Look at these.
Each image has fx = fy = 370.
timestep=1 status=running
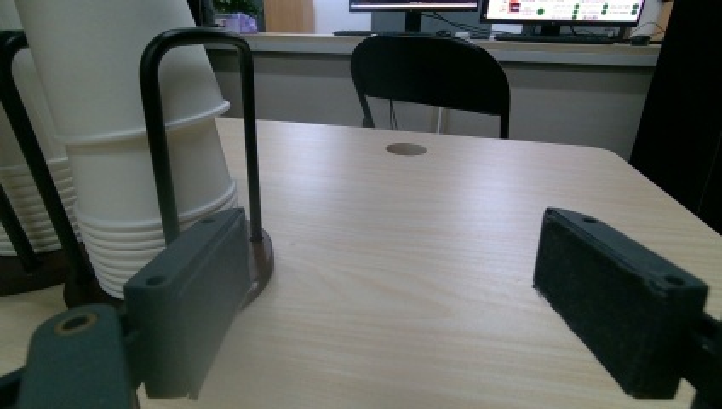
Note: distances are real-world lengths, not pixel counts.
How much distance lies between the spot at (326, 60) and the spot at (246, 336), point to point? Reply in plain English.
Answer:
About 58.2 inches apart.
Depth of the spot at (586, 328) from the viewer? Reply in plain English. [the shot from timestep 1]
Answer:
About 3.0 inches.
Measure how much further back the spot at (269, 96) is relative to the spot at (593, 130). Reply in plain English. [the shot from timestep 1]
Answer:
11.3 inches more distance.
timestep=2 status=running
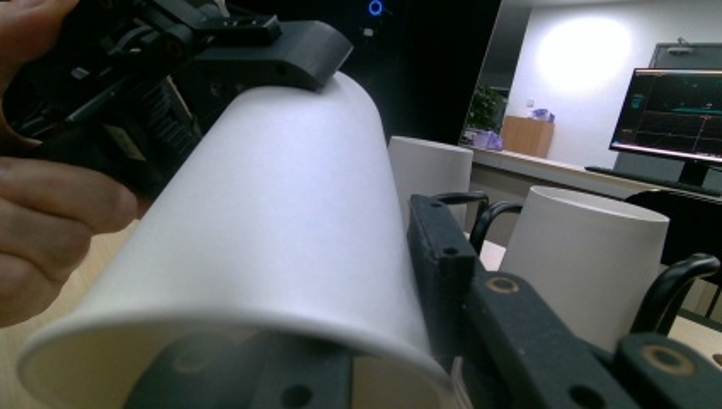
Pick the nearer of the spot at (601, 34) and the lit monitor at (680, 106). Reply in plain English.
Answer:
The lit monitor at (680, 106), it seems.
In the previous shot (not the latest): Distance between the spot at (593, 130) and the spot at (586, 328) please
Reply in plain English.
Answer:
Best guess: 60.5 inches.
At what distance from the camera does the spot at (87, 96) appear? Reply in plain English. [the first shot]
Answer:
I'd say 5.5 inches.
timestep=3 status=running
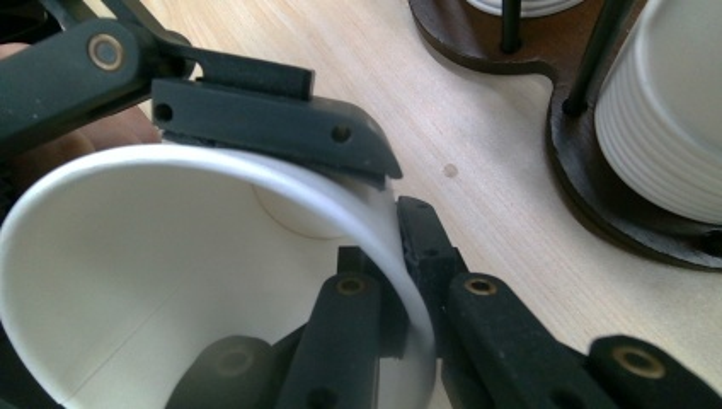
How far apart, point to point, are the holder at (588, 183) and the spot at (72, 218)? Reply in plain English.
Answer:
Roughly 5.9 inches in a straight line.
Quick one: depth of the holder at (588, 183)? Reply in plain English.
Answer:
Close to 5.2 inches.
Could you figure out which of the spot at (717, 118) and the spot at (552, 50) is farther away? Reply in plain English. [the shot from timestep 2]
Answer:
The more distant is the spot at (552, 50).
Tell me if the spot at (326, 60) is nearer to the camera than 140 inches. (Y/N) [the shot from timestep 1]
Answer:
Y
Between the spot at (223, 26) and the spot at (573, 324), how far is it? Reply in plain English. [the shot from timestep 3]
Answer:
About 9.5 inches, straight-line.
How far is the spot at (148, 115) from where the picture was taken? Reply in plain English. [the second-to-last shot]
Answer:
The depth is 5.7 inches.
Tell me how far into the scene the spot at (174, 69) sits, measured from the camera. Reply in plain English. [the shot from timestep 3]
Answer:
The depth is 2.4 inches.
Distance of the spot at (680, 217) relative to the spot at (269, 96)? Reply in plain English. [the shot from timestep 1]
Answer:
Best guess: 61.8 inches.
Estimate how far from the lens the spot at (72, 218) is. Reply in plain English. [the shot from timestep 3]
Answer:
2.6 inches from the camera.
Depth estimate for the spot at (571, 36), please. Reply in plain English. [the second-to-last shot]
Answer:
About 140.4 inches.
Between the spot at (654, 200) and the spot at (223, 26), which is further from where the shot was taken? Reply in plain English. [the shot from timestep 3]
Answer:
The spot at (223, 26).
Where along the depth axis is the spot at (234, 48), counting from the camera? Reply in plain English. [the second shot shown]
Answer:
Its depth is about 3.9 inches.
